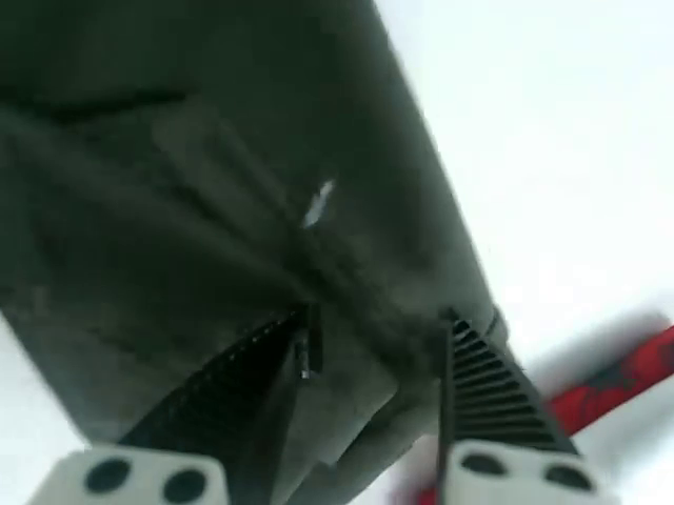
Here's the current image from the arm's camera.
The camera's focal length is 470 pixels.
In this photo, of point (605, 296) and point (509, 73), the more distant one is point (605, 296).
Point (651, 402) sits 17 cm from the camera.
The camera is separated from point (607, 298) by 19 cm.
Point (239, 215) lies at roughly 13 cm from the camera.
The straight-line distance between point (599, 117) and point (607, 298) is 7 cm.
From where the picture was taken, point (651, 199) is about 19 cm away.
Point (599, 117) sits 17 cm from the camera.
